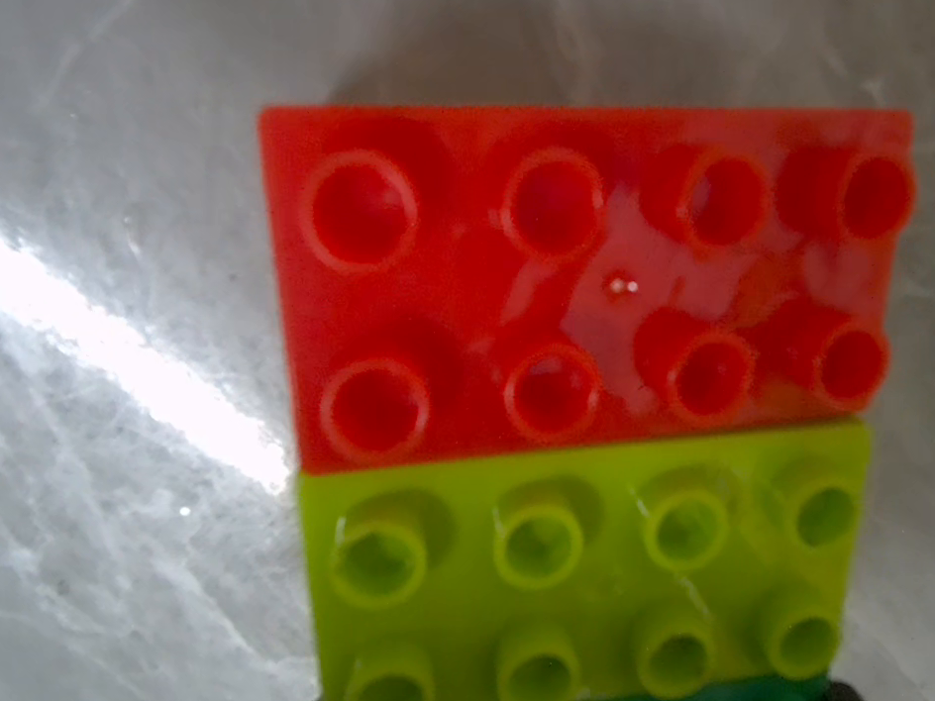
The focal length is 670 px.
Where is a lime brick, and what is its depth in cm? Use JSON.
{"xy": [534, 584], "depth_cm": 7.0}
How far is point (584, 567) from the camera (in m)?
0.074
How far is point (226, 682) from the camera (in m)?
0.117
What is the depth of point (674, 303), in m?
0.068
